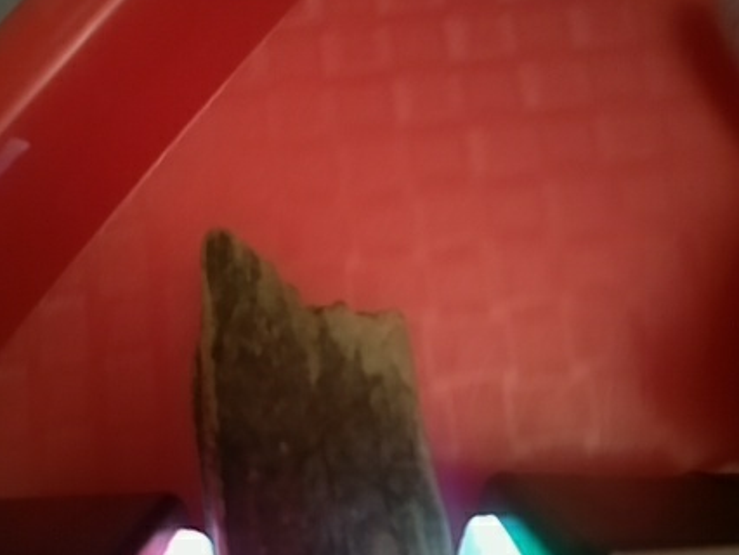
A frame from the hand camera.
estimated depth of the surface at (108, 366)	6.8 centimetres
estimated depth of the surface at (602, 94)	7.7 centimetres
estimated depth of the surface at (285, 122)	7.5 centimetres
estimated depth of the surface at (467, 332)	7.1 centimetres
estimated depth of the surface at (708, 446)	6.9 centimetres
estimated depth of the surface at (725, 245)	7.4 centimetres
